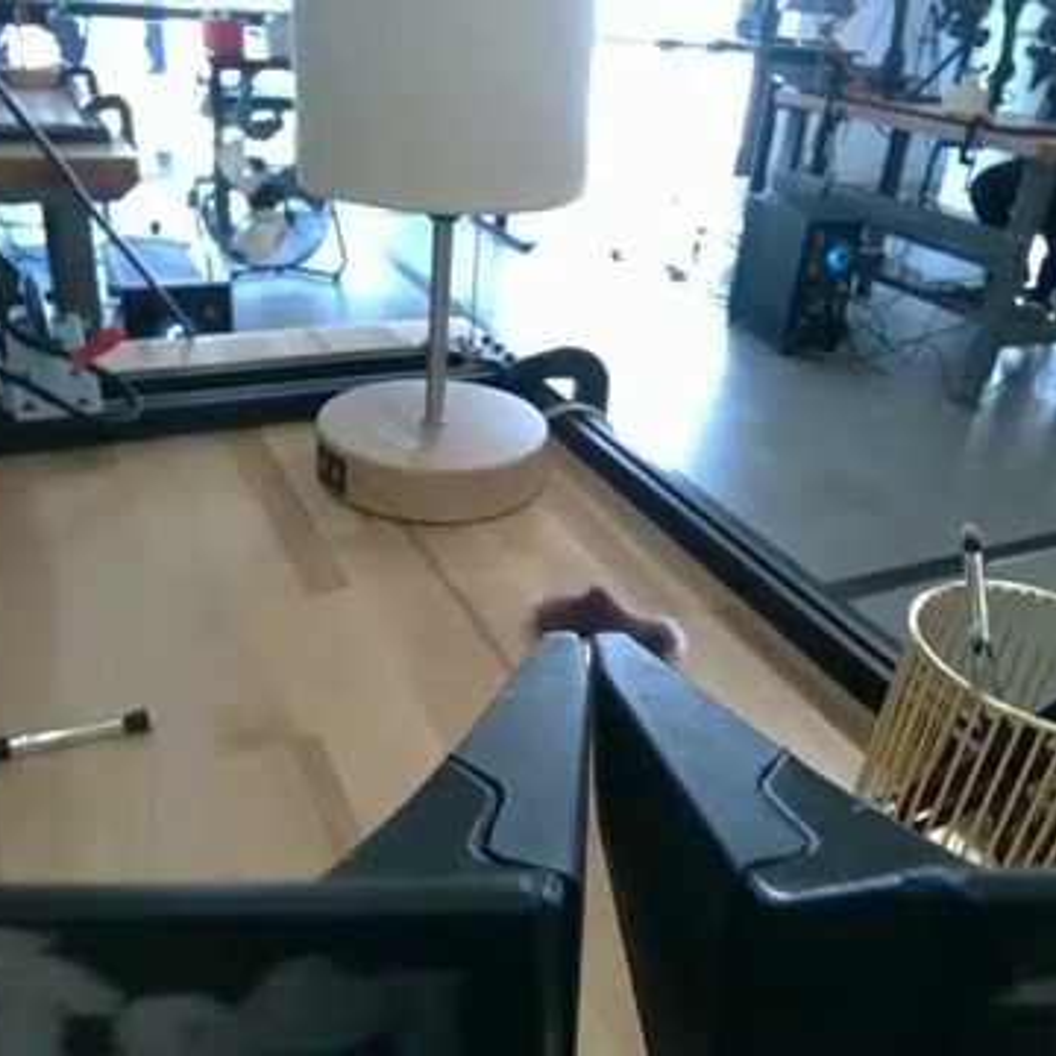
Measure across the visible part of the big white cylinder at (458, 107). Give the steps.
Actual span ≈ 14.0 cm
Edge pixels: (297, 107), (588, 107)
Apparent span = 588 − 297 = 291 px
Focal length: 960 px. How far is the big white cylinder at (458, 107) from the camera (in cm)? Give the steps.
Depth = focal length × actual span ÷ apparent span = 960 × 14.0 ÷ 291 = 46.2 cm
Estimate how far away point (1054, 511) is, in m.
2.519
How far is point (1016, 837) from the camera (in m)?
0.289
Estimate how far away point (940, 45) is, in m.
3.375
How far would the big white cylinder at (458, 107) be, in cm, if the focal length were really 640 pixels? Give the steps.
Depth = focal length × actual span ÷ apparent span = 640 × 14.0 ÷ 291 = 30.8 cm
